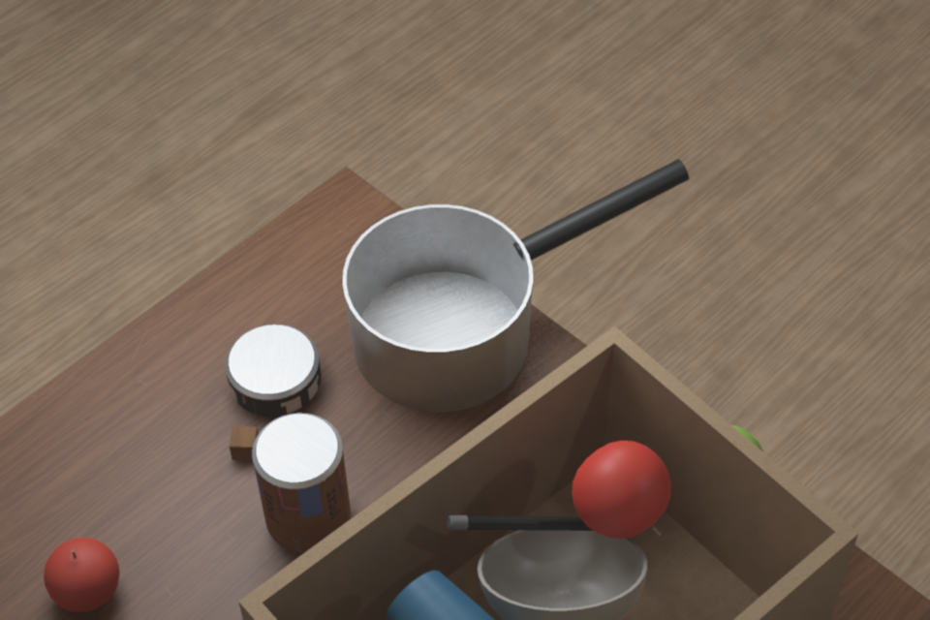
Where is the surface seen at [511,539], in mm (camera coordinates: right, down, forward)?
(36, 182, 1348)

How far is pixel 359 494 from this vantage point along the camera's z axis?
4.887 feet

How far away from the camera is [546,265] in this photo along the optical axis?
2.472 metres

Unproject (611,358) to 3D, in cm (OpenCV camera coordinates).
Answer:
(12.0, 4.0, 139.1)

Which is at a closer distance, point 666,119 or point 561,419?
point 561,419

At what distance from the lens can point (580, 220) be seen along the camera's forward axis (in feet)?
5.068

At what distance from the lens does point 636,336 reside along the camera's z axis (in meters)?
2.390

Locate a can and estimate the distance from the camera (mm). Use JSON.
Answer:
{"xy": [301, 480], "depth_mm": 1370}

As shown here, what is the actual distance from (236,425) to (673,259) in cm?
108.5

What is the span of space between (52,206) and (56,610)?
123.7 cm

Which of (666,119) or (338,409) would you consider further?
(666,119)

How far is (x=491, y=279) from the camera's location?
1.622 meters

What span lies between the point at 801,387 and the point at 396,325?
35.66 inches

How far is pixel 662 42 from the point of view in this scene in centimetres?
276.0

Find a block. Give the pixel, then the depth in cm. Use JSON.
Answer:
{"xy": [242, 442], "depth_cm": 149.9}

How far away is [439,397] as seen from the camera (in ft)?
4.999

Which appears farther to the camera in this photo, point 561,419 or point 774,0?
point 774,0

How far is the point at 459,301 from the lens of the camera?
1616 millimetres

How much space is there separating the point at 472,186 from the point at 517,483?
1202 millimetres
